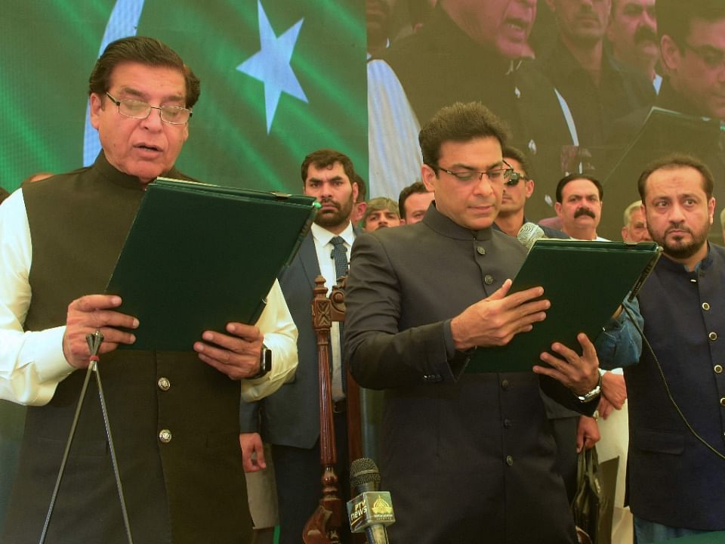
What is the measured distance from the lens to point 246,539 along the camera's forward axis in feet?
5.88

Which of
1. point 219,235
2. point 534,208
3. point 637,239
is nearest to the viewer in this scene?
point 219,235

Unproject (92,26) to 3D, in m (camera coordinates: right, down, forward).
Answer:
(-1.49, -1.35, 4.80)

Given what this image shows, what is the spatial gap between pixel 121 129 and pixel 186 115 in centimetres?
14

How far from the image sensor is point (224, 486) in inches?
68.7

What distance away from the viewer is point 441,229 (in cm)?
214

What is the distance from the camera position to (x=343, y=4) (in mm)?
5440

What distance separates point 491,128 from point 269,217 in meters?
0.83

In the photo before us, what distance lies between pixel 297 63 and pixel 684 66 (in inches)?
122

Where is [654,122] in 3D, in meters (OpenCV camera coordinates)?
(2.13, -1.09, 6.46)

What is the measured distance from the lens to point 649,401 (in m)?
2.38

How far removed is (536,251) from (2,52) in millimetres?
3850

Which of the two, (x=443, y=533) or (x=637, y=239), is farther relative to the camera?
(x=637, y=239)

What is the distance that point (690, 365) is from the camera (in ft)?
7.79

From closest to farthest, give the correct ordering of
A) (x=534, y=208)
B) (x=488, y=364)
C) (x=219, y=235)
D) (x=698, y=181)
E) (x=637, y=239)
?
(x=219, y=235), (x=488, y=364), (x=698, y=181), (x=637, y=239), (x=534, y=208)

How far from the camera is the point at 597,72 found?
6275 mm

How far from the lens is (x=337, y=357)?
3278 mm

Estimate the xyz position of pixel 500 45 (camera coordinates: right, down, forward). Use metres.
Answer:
(0.93, -1.52, 5.94)

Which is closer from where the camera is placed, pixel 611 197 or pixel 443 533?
pixel 443 533

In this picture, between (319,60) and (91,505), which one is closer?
(91,505)

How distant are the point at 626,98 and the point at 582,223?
2.68 m

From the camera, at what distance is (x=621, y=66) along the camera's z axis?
6351 millimetres

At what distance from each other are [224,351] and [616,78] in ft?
17.6
